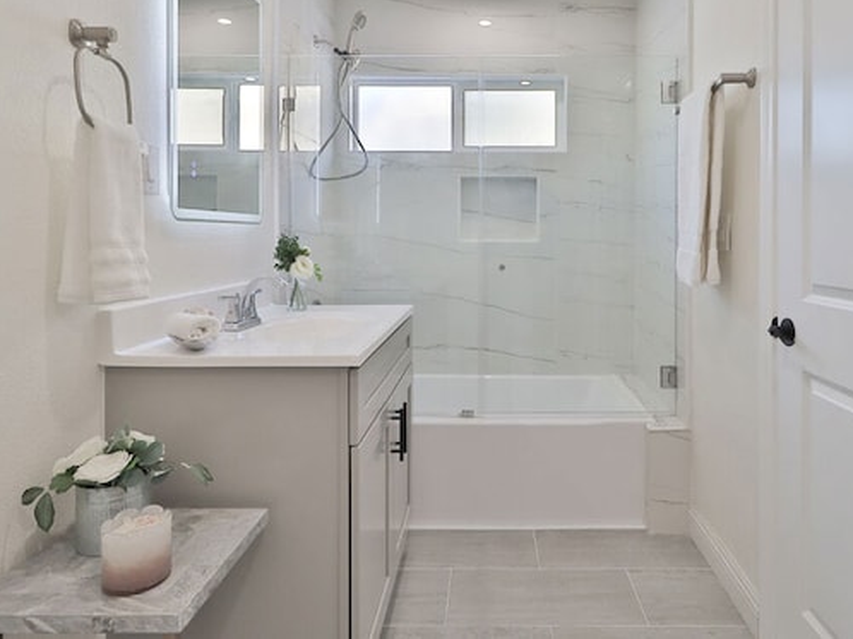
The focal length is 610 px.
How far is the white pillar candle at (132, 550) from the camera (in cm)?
104.8
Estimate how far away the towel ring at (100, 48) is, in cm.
131.0
